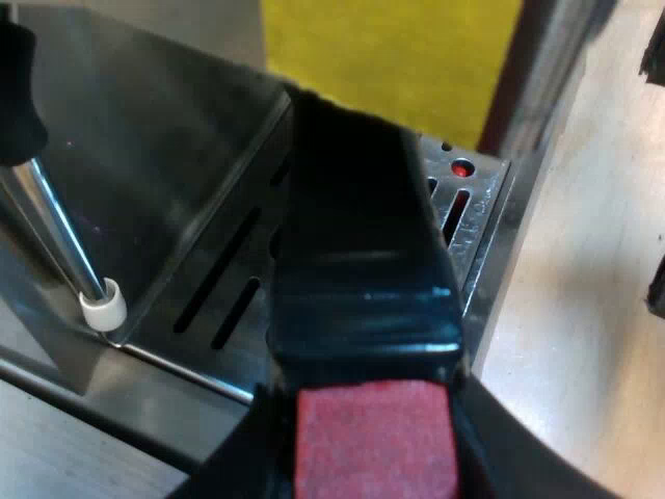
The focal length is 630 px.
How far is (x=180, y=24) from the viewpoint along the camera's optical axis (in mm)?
75

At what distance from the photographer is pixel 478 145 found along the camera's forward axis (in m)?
0.069

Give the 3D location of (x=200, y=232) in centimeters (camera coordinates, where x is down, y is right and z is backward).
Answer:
(-1.4, -5.8, -26.2)

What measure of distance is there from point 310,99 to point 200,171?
16.1 centimetres

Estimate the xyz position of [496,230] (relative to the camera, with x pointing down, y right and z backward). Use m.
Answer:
(-0.016, 0.068, -0.278)

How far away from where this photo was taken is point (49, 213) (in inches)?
6.43

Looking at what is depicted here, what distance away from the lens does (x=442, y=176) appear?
29.1 centimetres

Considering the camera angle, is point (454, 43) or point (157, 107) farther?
point (157, 107)

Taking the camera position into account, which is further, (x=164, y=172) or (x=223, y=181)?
(x=223, y=181)

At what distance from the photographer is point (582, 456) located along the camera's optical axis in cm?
28.0

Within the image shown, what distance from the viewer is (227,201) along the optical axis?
0.272 metres

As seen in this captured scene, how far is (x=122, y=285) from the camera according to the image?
22.3 centimetres

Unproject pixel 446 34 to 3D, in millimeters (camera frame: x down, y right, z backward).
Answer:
(-22, 10, -60)

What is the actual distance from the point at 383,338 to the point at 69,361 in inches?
6.73

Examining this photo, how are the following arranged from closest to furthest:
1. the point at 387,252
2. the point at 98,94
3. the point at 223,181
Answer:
the point at 387,252 → the point at 98,94 → the point at 223,181

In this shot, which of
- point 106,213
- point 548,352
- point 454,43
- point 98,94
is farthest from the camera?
point 548,352

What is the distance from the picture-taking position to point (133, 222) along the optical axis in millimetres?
216

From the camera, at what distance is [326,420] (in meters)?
0.075

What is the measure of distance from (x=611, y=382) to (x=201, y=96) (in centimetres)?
22.5

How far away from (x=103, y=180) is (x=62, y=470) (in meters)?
0.099

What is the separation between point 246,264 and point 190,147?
5.1 cm
